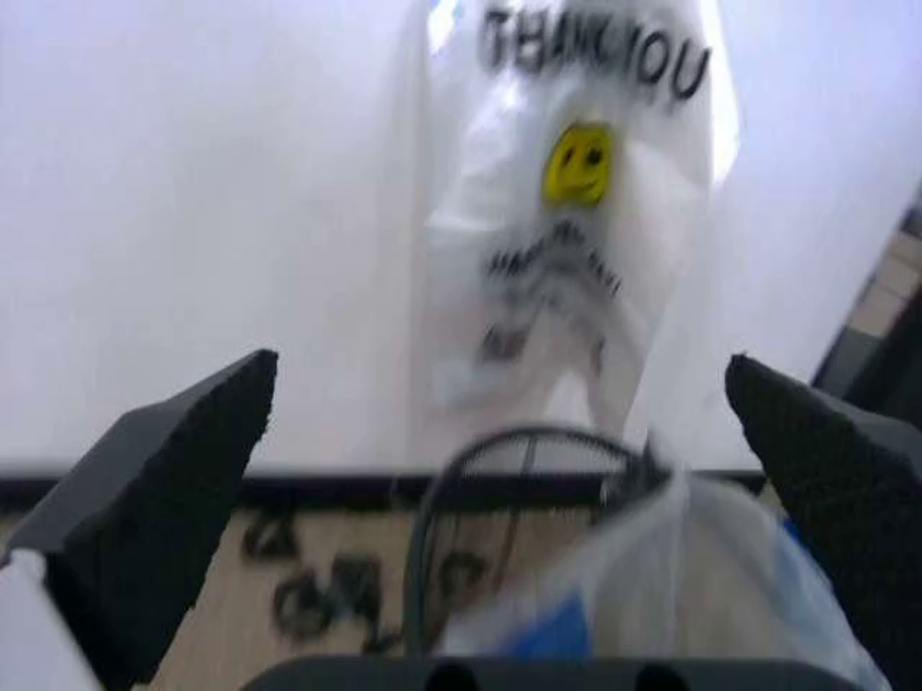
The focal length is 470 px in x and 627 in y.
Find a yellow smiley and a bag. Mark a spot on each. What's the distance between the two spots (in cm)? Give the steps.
Yellow smiley: pixel (578, 172), depth ≈ 44.9 cm
Bag: pixel (581, 118), depth ≈ 41.9 cm
Difference across the image ≈ 2.8 cm
Depth difference = 44.9 − 41.9 = 3.0 cm
Distance = √(difference across the image² + depth difference²) = √(2.8² + 3.0²) = 4.1 cm
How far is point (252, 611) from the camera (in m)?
0.487
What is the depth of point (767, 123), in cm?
50.2
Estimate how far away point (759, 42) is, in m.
0.461
